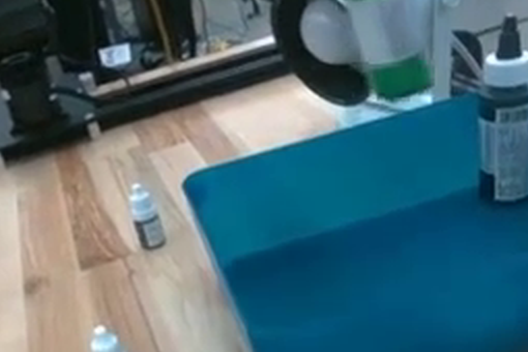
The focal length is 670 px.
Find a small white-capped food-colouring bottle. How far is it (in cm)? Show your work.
Location: (148, 222)
Opposite edges: (136, 184), (155, 247)
Apparent size = sqrt((155 - 136)^2 + (247 - 184)^2) = 66 px
Physical size ≈ 4.9 cm
Depth = focal length * physical size / apparent size = 670 * 4.9 / 66 = 49.7 cm
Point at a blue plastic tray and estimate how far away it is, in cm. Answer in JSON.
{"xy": [365, 315], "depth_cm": 28.6}
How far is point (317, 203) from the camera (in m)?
0.46
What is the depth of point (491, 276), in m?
0.29
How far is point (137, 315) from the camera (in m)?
0.44
